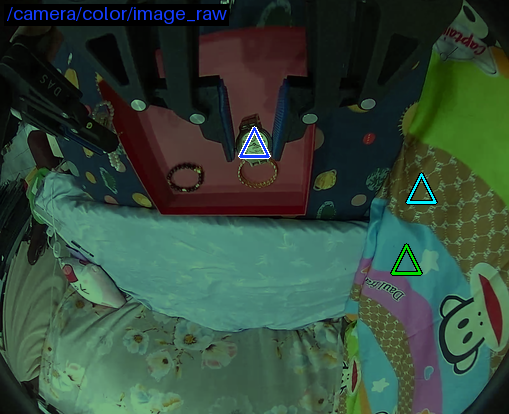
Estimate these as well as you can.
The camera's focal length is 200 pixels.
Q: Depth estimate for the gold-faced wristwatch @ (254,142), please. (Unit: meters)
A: 0.115
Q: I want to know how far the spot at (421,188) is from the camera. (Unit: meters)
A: 0.213
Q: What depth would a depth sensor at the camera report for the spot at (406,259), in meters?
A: 0.281
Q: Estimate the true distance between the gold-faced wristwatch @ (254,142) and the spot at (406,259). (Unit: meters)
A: 0.364
